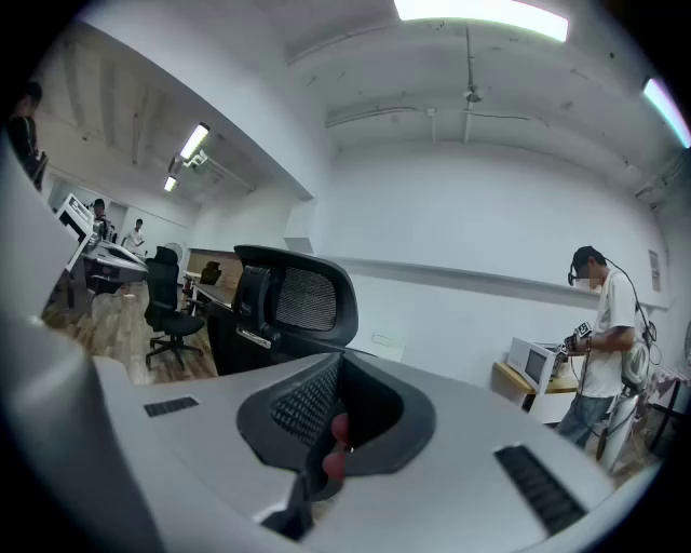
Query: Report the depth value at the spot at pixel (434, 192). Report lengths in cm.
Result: roughly 146 cm
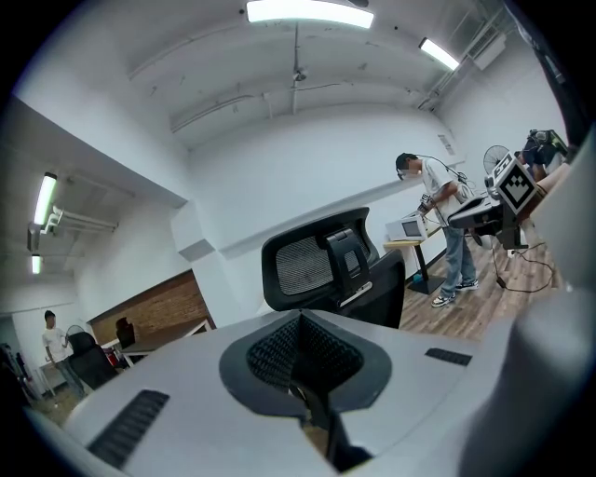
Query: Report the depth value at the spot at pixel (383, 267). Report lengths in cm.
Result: roughly 34 cm
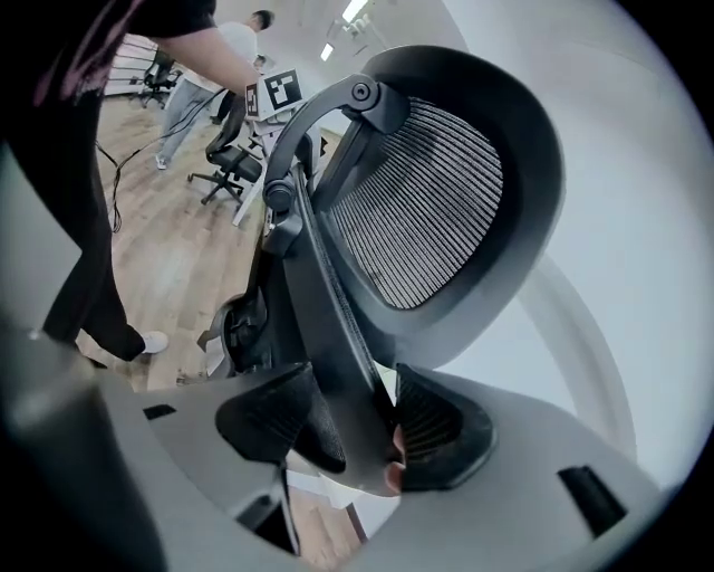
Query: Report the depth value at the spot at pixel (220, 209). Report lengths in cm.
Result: roughly 132 cm
